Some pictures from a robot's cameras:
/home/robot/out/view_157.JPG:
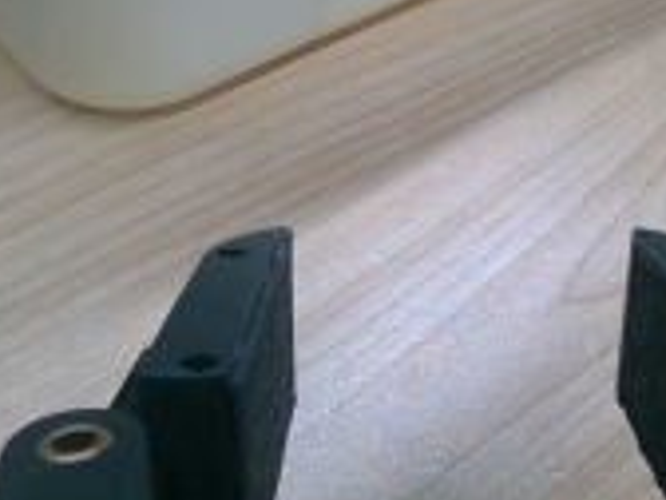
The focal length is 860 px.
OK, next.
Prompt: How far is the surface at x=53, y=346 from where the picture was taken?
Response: 14 centimetres

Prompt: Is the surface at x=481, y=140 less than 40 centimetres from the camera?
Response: Yes

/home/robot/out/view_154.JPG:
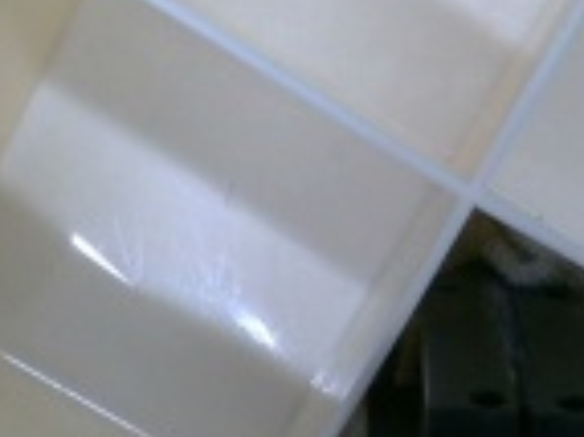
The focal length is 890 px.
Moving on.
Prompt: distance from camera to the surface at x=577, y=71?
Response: 12 centimetres

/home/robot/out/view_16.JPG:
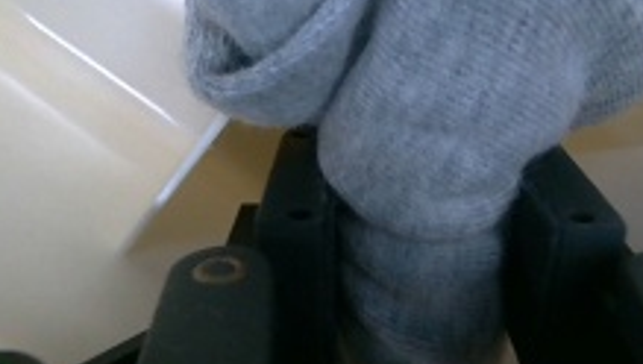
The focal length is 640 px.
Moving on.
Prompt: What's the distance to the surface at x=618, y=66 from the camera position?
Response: 7 centimetres

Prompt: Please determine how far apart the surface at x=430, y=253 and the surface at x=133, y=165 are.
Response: 7 centimetres

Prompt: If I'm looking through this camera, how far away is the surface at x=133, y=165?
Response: 12 centimetres

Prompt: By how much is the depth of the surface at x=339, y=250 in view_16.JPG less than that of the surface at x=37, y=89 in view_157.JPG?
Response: 10 centimetres

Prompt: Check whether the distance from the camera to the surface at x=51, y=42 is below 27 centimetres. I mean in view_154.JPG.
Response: Yes

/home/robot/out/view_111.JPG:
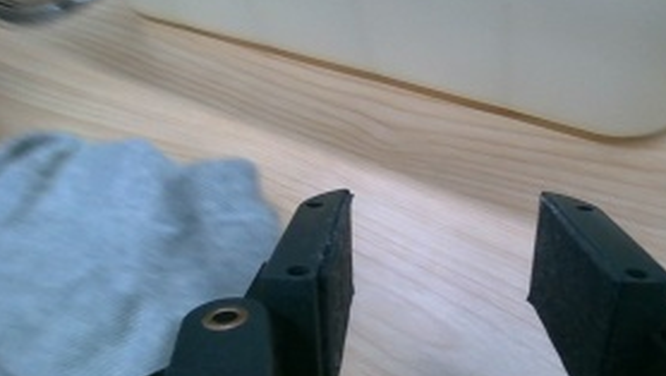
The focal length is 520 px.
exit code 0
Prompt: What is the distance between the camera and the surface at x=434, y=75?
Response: 19 centimetres

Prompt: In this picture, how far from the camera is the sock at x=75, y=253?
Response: 17 centimetres

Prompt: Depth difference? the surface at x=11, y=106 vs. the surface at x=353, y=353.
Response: 13 centimetres

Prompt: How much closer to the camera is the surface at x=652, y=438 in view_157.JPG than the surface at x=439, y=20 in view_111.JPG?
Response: 7 centimetres

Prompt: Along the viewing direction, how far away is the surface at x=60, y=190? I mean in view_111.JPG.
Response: 19 centimetres

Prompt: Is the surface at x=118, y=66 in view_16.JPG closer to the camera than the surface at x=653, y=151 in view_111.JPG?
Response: Yes

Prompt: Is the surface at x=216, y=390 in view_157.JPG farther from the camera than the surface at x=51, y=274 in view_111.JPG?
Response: No

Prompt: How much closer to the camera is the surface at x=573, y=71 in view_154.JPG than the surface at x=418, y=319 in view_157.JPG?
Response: 3 centimetres

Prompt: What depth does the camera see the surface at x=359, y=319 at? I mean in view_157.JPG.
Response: 15 centimetres

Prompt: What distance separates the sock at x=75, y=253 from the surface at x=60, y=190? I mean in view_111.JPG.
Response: 3 centimetres

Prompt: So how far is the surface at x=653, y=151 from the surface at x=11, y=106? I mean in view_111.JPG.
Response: 27 centimetres

